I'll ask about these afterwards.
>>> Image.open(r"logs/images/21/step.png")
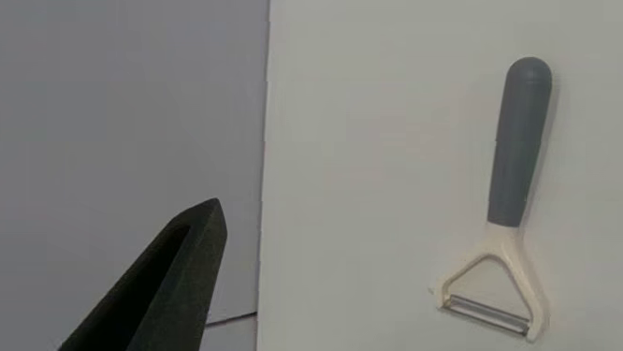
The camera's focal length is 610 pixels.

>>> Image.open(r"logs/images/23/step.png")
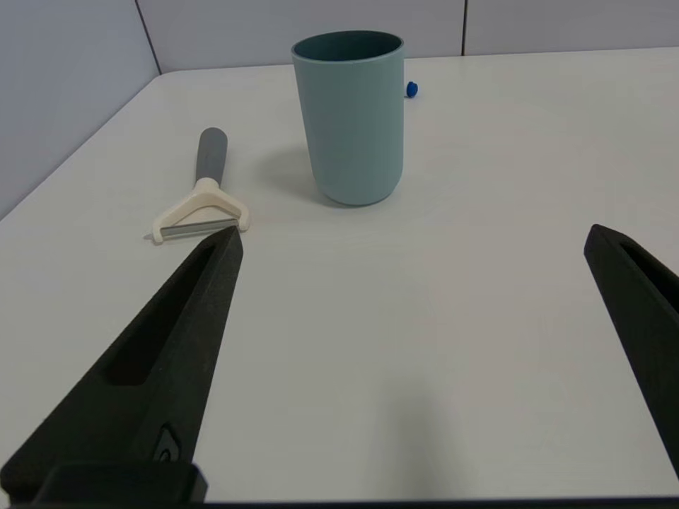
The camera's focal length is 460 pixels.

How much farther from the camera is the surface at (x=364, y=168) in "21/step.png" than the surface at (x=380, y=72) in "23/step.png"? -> 11.8 cm
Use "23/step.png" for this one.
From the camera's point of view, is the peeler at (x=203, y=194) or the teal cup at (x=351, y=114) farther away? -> the peeler
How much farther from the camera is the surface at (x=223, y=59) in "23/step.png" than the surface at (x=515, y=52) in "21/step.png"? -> 30.4 cm
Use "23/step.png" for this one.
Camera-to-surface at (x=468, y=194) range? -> 33.7 cm
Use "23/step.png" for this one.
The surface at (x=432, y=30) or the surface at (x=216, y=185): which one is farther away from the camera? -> the surface at (x=432, y=30)
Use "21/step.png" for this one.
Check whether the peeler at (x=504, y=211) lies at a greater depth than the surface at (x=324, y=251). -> no
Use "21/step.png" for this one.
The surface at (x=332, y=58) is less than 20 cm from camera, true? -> no
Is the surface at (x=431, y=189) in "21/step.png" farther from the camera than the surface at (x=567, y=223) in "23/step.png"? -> yes
